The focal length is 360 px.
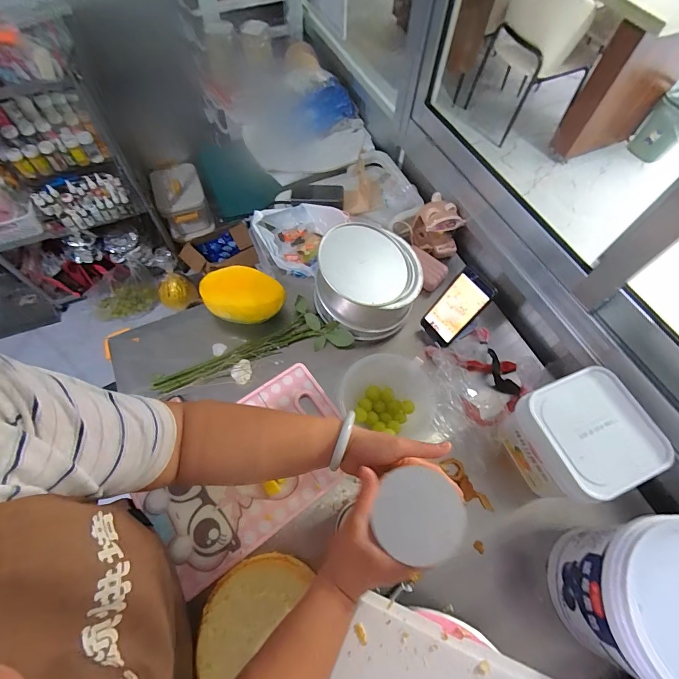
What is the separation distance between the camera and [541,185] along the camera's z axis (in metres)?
2.02

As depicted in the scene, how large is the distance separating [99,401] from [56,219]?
1.33m

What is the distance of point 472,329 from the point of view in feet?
2.48

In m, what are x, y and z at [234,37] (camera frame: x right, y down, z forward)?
(-0.311, -0.895, 1.070)

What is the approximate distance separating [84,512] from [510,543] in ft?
2.22

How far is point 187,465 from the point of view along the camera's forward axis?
394mm

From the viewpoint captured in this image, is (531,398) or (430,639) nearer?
(430,639)

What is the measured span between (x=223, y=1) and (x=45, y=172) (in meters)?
0.84

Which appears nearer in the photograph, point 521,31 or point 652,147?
point 521,31

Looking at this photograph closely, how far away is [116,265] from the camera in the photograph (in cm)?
149.4

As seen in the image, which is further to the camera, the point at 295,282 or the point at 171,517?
the point at 295,282

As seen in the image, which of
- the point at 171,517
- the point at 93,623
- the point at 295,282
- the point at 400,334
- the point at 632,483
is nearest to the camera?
the point at 93,623

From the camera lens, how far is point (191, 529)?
0.58 m

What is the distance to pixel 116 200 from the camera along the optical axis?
128.0 centimetres

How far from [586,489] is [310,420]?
1.312ft

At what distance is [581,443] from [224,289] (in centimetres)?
65.2

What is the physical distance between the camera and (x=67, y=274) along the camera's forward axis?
1.48m

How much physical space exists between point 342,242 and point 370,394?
28.9 centimetres

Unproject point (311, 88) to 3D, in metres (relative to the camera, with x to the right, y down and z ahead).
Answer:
(-0.081, -0.718, 1.033)

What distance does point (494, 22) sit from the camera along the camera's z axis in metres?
1.86

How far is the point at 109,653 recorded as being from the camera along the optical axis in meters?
0.28

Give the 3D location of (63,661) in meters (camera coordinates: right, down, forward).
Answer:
(-0.189, 0.221, 0.248)

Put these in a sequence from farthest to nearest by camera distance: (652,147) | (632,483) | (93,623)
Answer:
(652,147) → (632,483) → (93,623)
